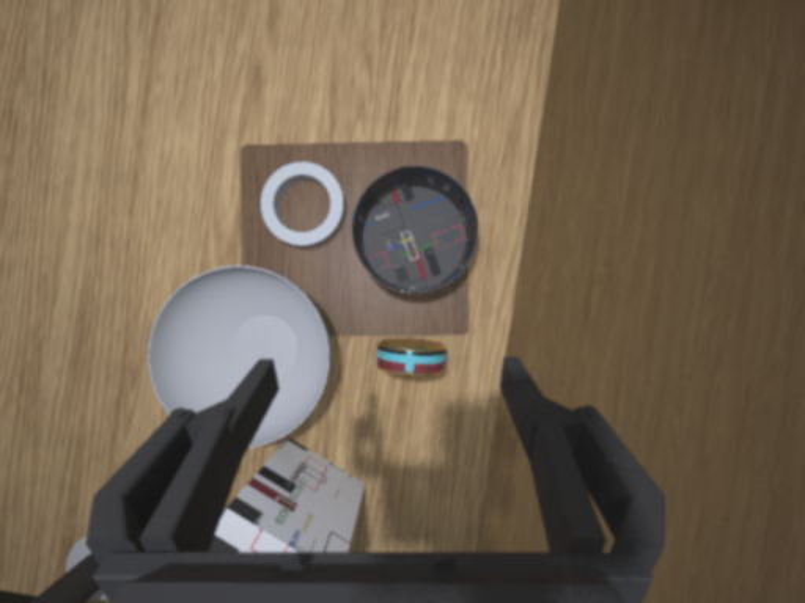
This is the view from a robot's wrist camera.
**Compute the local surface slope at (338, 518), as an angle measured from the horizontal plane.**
90 deg

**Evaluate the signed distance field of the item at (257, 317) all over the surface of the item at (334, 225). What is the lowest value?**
5 cm

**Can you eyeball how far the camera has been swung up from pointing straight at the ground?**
1 deg

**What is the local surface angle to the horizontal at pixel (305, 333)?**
32 deg

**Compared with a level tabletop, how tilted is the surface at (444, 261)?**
0 deg

